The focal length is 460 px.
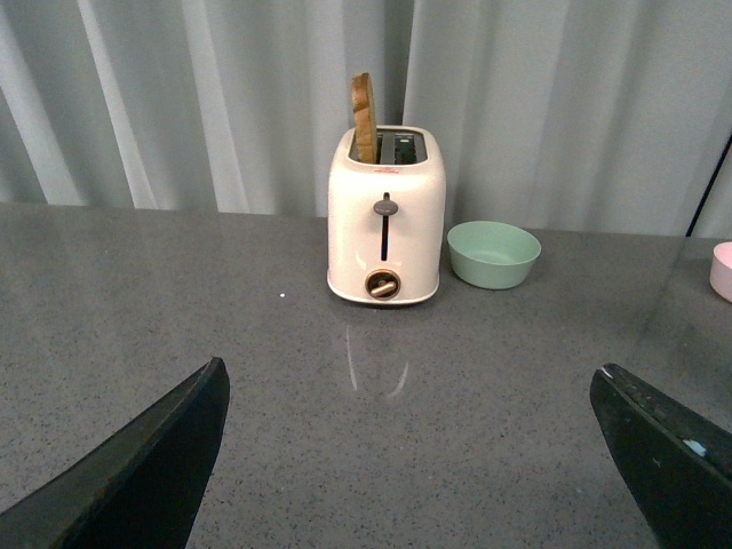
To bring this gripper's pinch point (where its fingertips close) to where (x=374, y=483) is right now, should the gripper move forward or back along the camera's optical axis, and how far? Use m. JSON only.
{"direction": "forward", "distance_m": 0.245}

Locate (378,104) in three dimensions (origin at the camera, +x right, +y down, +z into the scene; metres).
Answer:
(0.018, -0.253, 0.652)

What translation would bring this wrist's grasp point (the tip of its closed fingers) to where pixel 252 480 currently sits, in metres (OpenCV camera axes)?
(-0.095, 0.131, 0.245)

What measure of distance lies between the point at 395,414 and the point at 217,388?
33.0 cm

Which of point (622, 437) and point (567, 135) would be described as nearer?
point (622, 437)

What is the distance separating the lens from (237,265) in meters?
0.630

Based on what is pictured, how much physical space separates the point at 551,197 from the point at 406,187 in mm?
378

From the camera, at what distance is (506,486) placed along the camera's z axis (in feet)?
1.134

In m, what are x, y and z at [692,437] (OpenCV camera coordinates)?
(0.053, 0.025, 0.074)

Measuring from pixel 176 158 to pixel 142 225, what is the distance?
12.4 centimetres

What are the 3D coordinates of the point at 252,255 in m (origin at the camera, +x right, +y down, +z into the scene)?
(-0.163, -0.037, 0.657)

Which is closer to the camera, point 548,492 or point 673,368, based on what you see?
point 548,492

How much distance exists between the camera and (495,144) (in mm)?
681

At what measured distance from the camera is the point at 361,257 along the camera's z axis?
495mm

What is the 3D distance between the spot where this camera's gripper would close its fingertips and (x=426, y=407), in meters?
0.327

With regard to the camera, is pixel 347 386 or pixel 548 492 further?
pixel 347 386

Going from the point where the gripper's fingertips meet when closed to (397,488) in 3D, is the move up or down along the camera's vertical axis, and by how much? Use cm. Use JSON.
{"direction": "down", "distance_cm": 13.5}

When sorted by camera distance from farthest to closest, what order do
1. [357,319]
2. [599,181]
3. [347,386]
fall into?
[599,181], [357,319], [347,386]

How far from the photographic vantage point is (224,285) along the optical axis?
58.6 centimetres

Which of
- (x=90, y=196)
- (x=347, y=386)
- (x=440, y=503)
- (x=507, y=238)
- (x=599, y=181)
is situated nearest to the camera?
(x=440, y=503)

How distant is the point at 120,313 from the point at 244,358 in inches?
7.06

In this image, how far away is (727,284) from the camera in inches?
22.31

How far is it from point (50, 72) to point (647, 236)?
964 millimetres

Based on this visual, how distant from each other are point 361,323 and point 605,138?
0.464m

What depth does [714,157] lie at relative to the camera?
26.24 inches

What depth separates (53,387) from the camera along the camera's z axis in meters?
0.429

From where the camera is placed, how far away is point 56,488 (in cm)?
6.3
